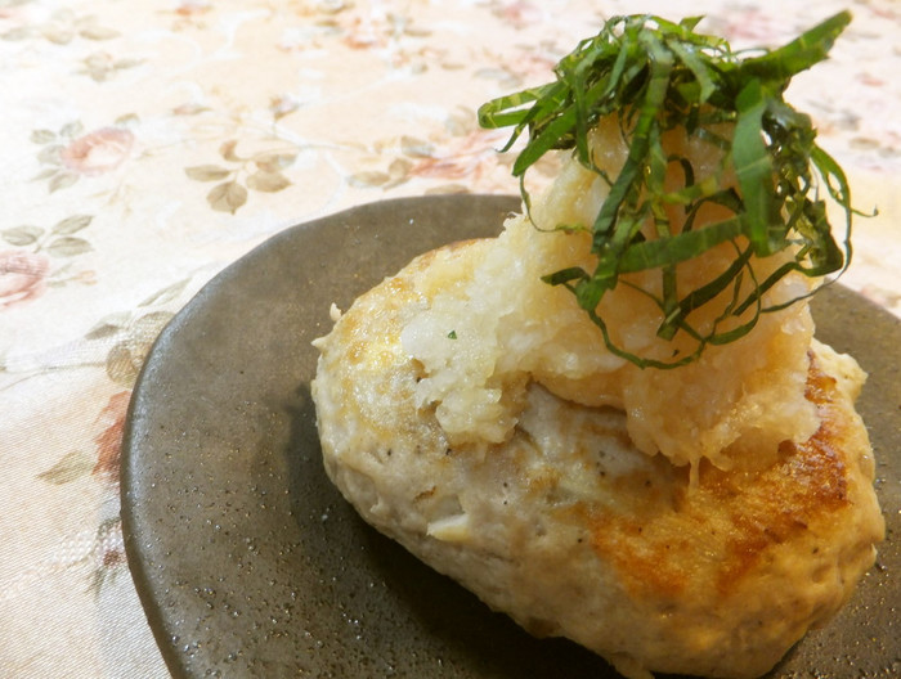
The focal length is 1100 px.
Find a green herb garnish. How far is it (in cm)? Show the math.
Location: (639, 197)
Edge pixels: (577, 48), (806, 295)
Size in the image = √((806 - 577)² + (295 - 48)²) = 337 px
Real size ≈ 4.6 cm
Distance from the camera = focal length · real size / size in the image = 1100 · 4.6 / 337 = 15.0 cm
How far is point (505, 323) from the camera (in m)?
0.164
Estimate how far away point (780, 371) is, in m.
0.166
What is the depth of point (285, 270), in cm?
21.2
